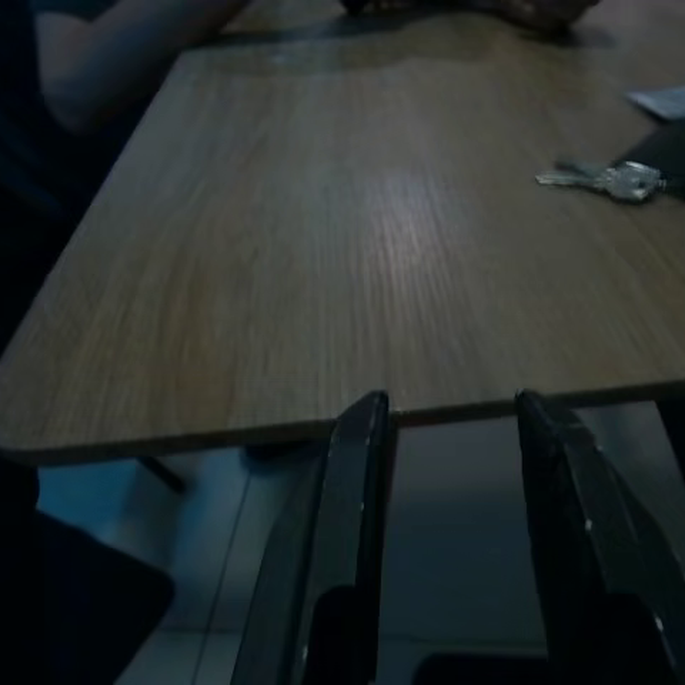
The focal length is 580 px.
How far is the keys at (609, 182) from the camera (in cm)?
27.4
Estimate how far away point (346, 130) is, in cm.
34.4
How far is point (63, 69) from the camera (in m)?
0.510
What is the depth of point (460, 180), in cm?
28.7
